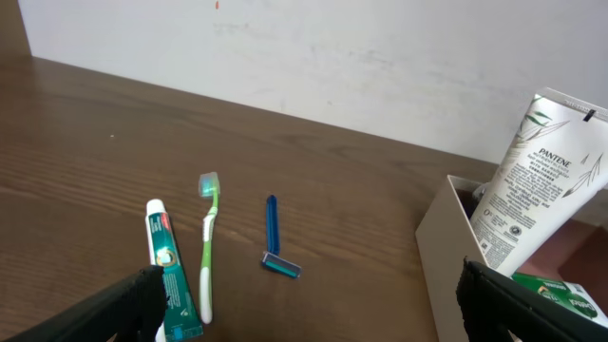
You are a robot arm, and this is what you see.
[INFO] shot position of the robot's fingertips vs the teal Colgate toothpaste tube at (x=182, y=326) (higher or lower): Higher.
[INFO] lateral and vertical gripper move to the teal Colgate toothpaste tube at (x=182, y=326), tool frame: Left: 93 mm, down: 134 mm.
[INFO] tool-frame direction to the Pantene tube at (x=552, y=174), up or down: Down.
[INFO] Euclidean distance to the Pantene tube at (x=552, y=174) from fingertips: 230 mm.
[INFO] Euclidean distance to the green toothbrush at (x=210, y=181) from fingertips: 297 mm.
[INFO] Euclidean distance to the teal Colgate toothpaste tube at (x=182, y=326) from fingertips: 184 mm.
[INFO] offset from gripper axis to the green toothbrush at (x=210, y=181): Left: 115 mm, down: 101 mm.
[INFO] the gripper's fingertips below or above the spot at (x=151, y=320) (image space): Above.
